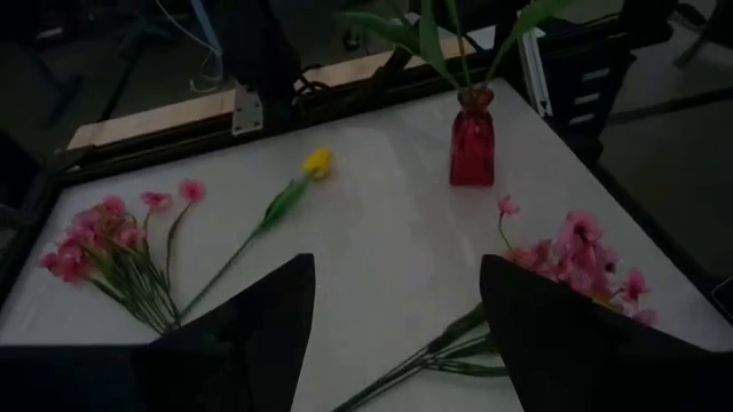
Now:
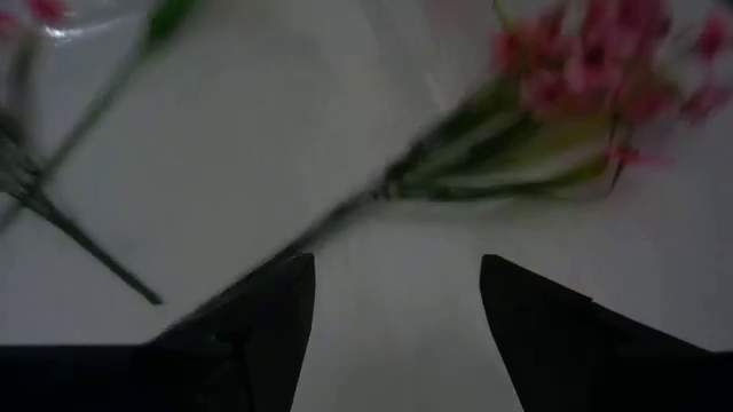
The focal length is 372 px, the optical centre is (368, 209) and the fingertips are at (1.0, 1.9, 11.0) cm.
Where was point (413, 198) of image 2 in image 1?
[448, 371]
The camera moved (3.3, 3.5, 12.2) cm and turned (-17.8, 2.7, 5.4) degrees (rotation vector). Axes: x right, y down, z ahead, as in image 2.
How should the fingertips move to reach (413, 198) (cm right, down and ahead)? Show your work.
Match in image 1: (448, 371)
Lens distortion: too large to triangulate
Estimated depth ≈ 22.6 cm
Right of the camera = (x − centre x) × depth ÷ focal length = (413 − 368) × 22.6 ÷ 372 = 2.7 cm
Down from the camera = (y − centre y) × depth ÷ focal length = (198 − 209) × 22.6 ÷ 372 = -0.7 cm
Offset = (right, down, depth) − fingertips = (2.7, -0.7, 22.6) − (1.0, 1.9, 11.0) = (1.7, -2.6, 11.6) cm
Between the fingers? no
